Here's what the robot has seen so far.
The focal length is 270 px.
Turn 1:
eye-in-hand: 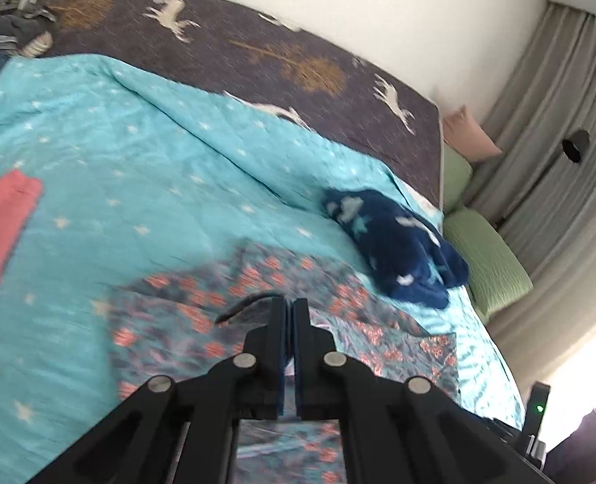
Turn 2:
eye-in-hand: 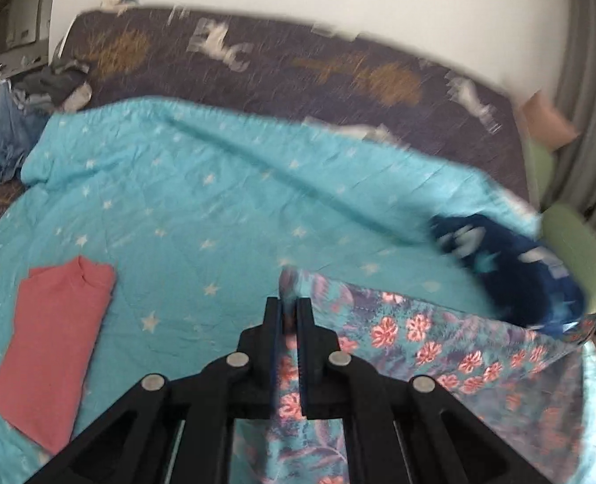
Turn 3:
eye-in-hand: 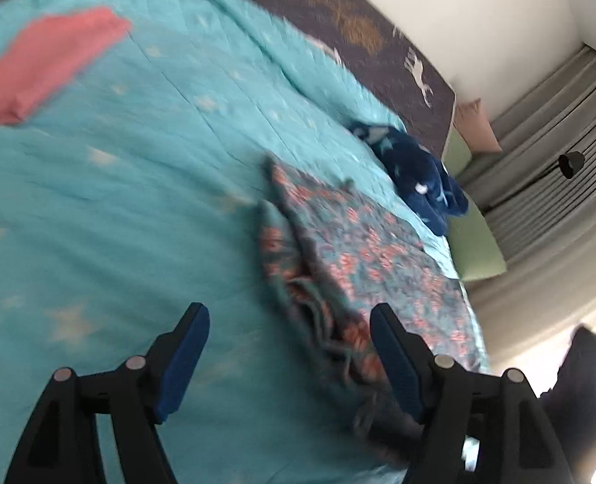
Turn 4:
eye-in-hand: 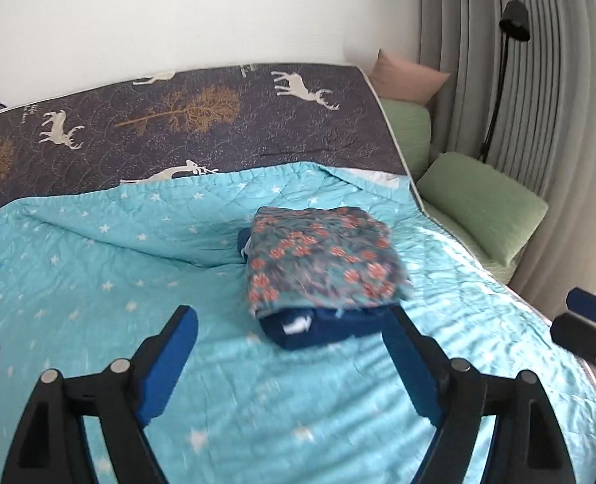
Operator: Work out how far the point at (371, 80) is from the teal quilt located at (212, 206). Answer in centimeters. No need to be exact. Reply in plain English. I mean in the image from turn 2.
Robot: Estimated: 67 cm.
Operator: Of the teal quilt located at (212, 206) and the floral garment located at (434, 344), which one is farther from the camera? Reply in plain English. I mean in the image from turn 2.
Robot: Farther: the teal quilt
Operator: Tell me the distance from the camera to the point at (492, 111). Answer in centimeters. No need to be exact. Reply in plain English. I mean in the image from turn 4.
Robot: It's 88 cm away.
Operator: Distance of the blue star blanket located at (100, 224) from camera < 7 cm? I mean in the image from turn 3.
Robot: no
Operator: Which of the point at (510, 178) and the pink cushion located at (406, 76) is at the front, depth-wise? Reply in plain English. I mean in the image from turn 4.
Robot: Closer: the point at (510, 178)
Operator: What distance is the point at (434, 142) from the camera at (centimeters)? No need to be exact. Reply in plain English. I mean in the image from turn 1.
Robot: That's 113 cm.
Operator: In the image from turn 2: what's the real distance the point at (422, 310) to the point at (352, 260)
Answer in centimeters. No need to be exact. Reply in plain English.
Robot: Roughly 23 cm in a straight line.
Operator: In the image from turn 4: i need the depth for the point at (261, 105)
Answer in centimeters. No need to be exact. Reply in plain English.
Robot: That's 89 cm.
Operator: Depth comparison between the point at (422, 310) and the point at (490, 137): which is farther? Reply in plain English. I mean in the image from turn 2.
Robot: The point at (490, 137) is further away.
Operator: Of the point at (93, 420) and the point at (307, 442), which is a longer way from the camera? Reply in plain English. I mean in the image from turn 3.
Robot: It would be the point at (307, 442).
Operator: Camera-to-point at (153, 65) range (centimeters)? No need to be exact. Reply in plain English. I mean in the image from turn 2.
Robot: I'd estimate 66 cm.
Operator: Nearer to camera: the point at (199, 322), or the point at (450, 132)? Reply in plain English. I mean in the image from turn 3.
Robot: The closer one is the point at (199, 322).
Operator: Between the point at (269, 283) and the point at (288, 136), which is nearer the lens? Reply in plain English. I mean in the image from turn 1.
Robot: The nearer one is the point at (269, 283).
